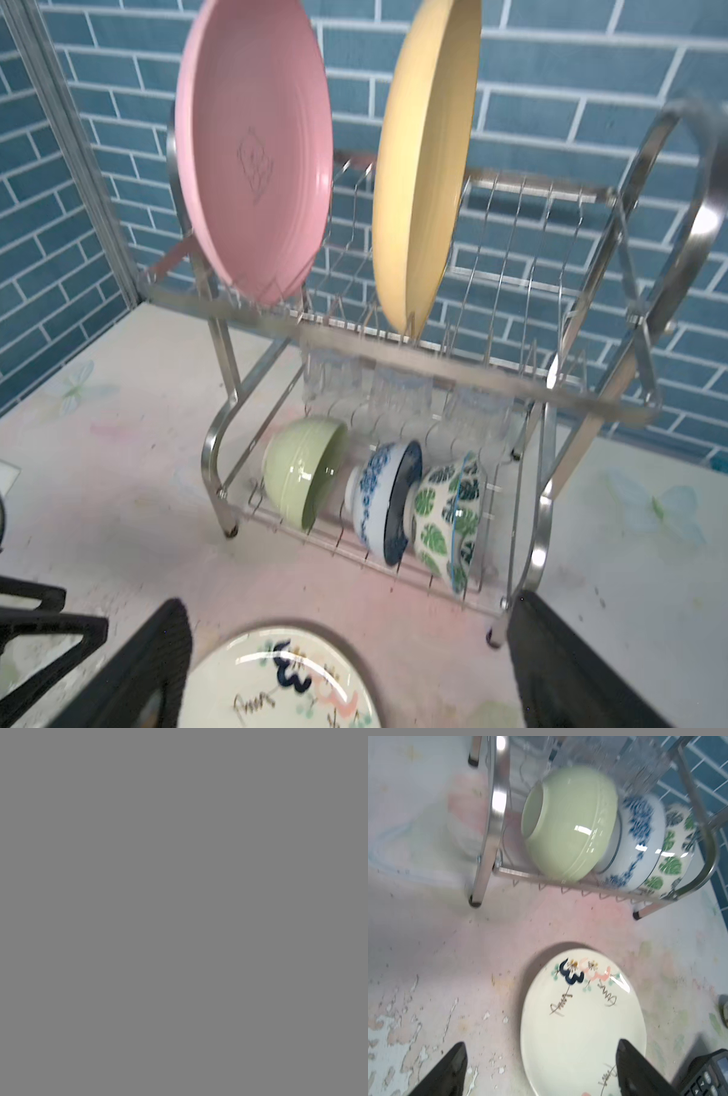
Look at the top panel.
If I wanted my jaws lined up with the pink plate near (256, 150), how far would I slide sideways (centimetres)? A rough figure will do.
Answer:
About 6 cm to the left, I think.
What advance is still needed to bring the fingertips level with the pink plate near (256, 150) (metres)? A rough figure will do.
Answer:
Looks like 0.30 m.
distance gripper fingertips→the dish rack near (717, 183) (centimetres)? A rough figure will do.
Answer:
25 cm in a straight line.
